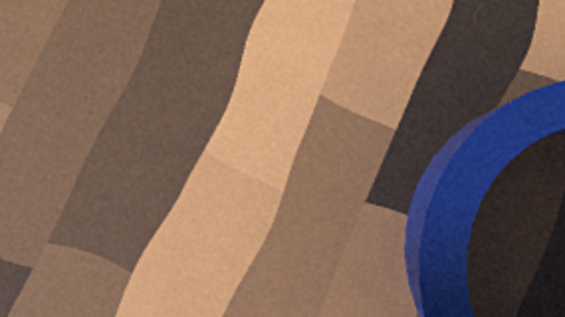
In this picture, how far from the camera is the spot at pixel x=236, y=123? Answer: 215 millimeters
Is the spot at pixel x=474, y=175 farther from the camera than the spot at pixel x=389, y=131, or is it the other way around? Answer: The spot at pixel x=389, y=131
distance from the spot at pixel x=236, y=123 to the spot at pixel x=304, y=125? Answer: 22 millimeters
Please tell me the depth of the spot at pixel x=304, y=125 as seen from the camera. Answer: 212 millimeters
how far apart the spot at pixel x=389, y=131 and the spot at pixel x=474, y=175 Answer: 54 millimeters
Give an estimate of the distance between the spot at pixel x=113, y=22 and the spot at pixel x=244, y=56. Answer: 45 millimeters
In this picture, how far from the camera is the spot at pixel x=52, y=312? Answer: 220 millimeters
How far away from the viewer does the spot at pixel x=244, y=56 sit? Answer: 215 millimeters
